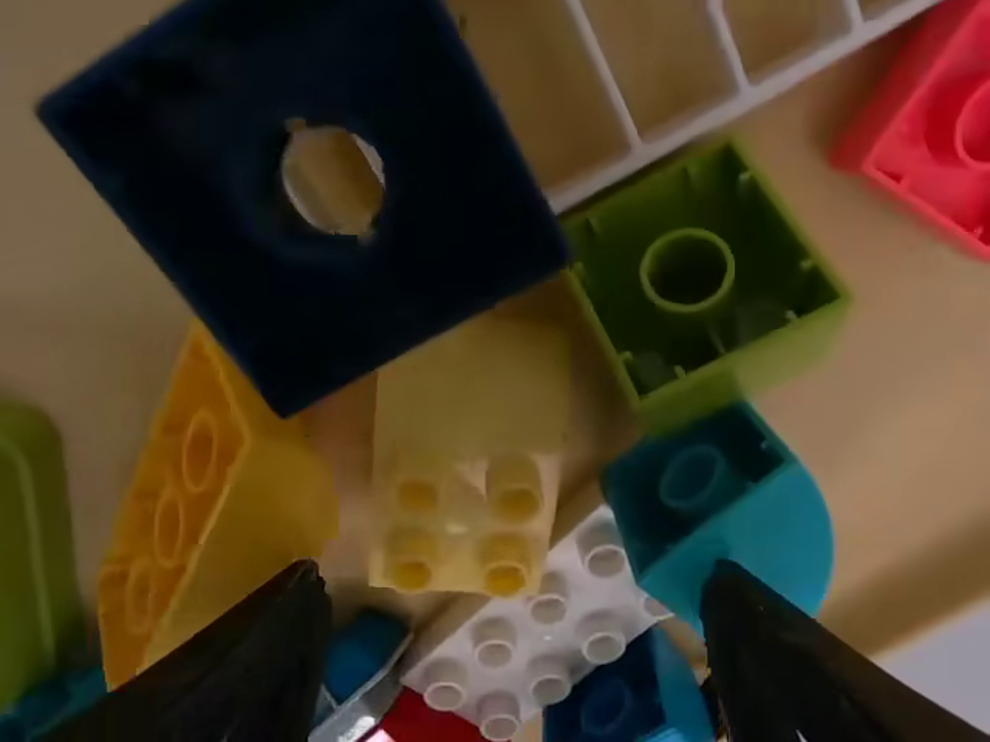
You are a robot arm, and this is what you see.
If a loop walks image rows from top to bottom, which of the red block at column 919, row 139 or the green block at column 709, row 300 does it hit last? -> The green block.
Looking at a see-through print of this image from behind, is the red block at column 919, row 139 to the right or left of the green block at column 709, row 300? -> Left.
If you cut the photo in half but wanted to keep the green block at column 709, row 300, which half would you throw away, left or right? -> Left.
